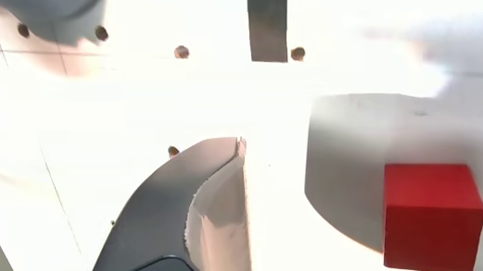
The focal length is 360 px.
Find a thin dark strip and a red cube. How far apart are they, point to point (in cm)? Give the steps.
Thin dark strip: at (266, 7), depth ≈ 17.5 cm
Red cube: at (432, 217), depth ≈ 16.4 cm
Gap across the image ≈ 12.6 cm
Depth gap = 17.5 - 16.4 = 1.1 cm
Straight-line distance = √(gap across the image² + depth gap²) = √(12.6² + 1.1²) = 12.6 cm
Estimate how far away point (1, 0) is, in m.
0.192
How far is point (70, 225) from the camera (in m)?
0.319
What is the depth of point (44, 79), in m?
0.241
